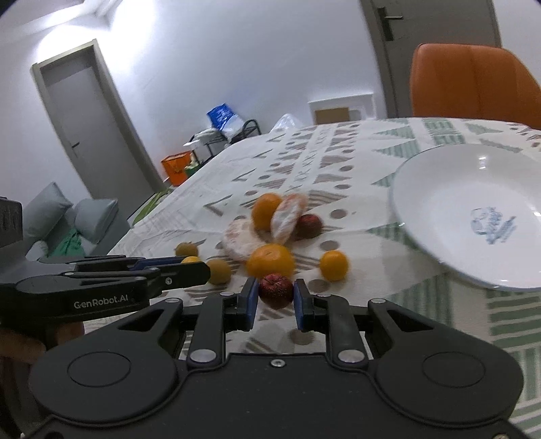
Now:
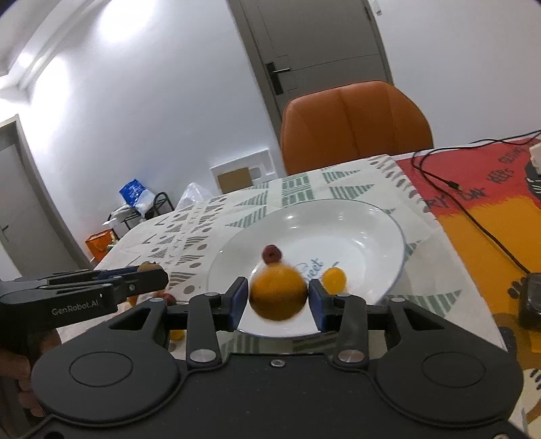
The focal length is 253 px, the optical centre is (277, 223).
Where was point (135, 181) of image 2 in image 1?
[225, 105]
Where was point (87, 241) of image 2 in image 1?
[163, 162]
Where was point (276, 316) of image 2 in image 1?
moved
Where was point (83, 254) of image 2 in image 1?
[158, 174]
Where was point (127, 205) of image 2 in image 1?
[213, 128]
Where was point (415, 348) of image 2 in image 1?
on the gripper
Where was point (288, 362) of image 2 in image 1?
on the gripper
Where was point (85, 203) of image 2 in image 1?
[166, 124]
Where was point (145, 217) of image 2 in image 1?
[232, 141]
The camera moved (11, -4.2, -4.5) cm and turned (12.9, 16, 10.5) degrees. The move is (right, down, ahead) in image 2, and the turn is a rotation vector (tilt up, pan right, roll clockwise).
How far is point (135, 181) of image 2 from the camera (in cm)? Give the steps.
Match in image 1: (225, 105)
Lens distortion: too large to triangulate
Estimated depth ≈ 183.2 cm
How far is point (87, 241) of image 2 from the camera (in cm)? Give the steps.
Match in image 1: (163, 162)
Lens distortion: too large to triangulate
Estimated depth ≈ 212.9 cm
